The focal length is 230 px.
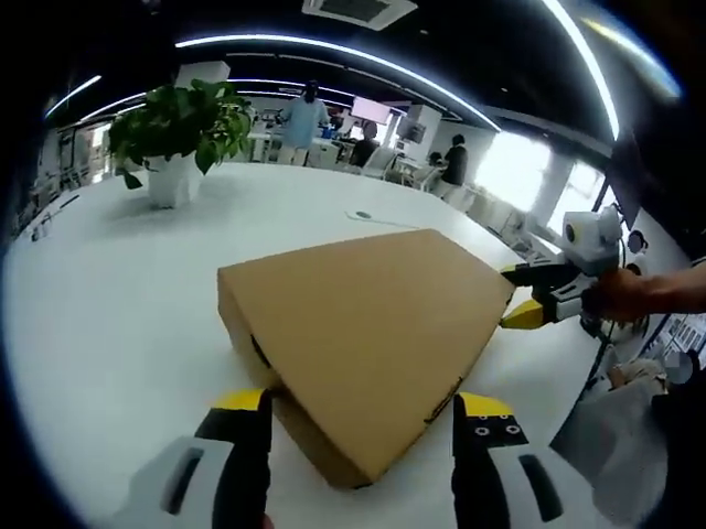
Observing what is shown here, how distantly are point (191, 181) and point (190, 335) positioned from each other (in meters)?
0.400

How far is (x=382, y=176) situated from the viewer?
8.214ft

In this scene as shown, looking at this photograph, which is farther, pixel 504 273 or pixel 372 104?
pixel 372 104

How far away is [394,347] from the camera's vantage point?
4.81 inches

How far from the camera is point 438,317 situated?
155mm

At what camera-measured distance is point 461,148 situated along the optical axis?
2674 mm

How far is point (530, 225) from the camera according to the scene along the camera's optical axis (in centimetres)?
231.0

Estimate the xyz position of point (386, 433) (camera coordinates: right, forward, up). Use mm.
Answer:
(10, 81, -61)

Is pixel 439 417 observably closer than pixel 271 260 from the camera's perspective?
No

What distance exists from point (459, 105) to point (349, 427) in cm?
526.5

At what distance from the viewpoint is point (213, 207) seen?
410 mm

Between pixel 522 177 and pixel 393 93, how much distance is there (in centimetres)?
344.7

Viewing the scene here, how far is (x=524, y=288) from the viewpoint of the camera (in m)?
0.523

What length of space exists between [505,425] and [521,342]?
0.336m

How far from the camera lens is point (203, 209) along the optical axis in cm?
39.1

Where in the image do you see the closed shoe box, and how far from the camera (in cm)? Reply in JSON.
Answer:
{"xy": [364, 331], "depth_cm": 12.5}

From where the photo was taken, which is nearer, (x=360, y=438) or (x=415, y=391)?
(x=360, y=438)

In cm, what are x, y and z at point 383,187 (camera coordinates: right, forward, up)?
(8.9, 94.0, 42.1)

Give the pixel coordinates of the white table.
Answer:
(121, 298)
